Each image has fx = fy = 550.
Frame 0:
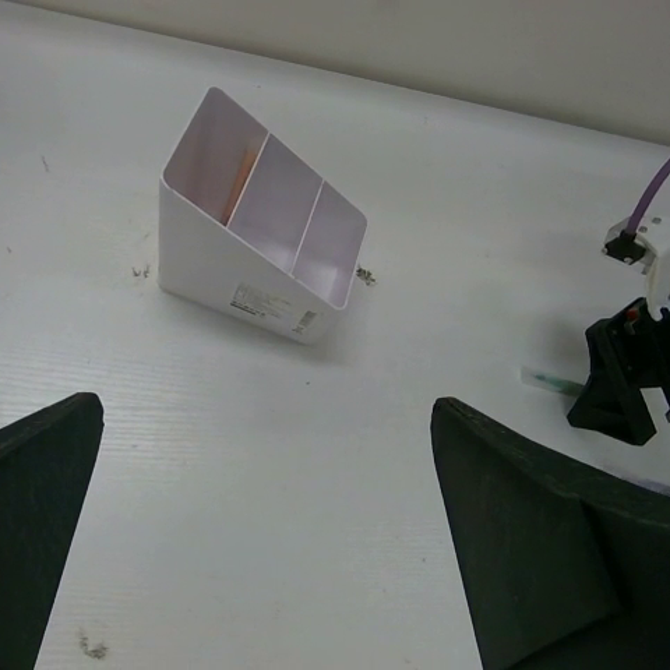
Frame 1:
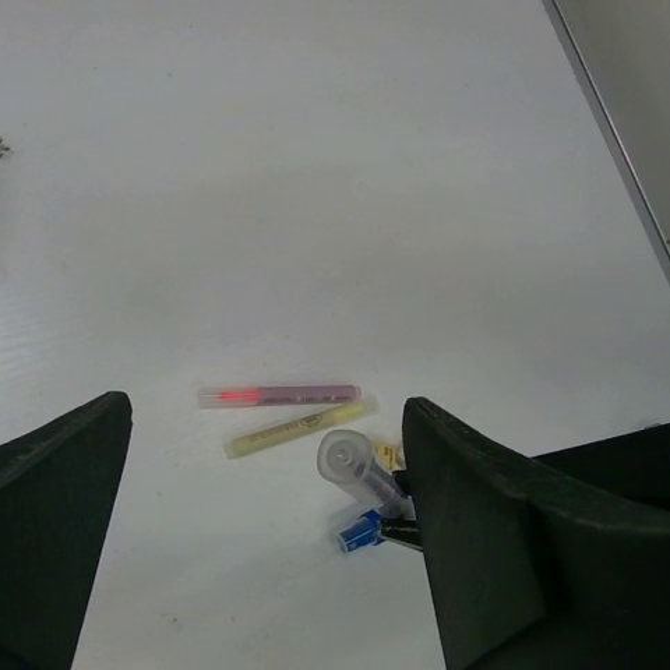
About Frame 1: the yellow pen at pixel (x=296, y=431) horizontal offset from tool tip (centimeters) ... right 1.4
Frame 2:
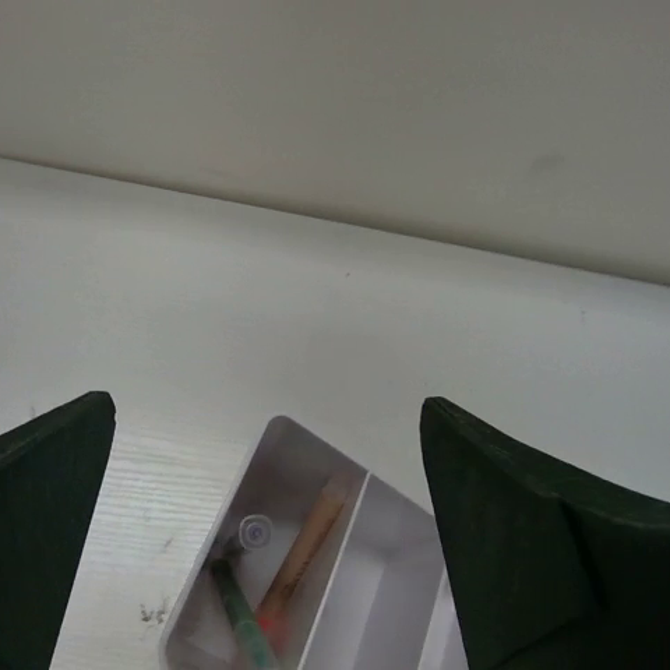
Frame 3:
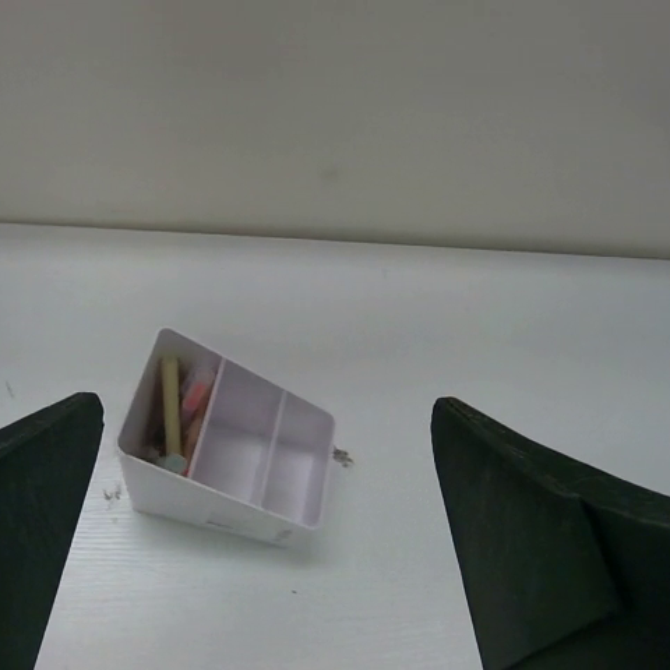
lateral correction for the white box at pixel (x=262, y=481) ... left
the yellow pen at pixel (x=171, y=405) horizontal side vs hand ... left
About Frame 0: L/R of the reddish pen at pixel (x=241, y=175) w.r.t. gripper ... left
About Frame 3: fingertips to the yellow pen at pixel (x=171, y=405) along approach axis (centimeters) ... 13.5
